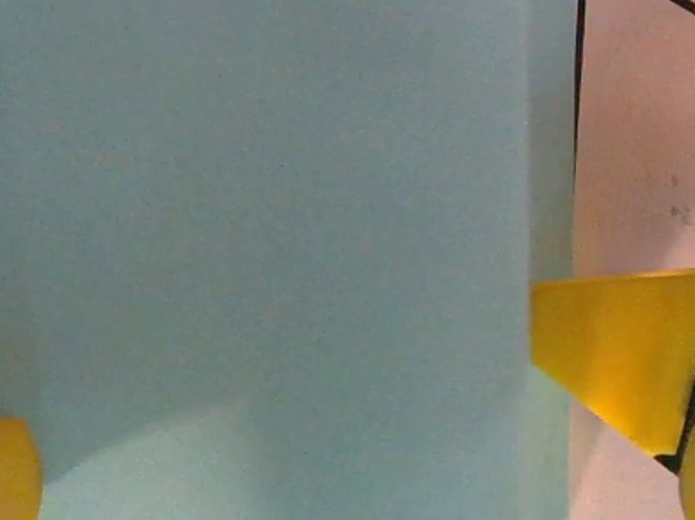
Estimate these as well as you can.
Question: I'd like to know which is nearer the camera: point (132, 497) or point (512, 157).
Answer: Looking at point (132, 497) and point (512, 157), what sits nearer the lens is point (132, 497).

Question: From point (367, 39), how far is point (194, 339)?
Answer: A straight line from point (367, 39) to point (194, 339) would be 2.6 inches long.

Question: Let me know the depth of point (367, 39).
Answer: Point (367, 39) has a depth from the camera of 5.3 inches.

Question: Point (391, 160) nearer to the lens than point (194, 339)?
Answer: Nope

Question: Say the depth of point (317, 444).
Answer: Looking through the camera, point (317, 444) is about 5.3 inches away.

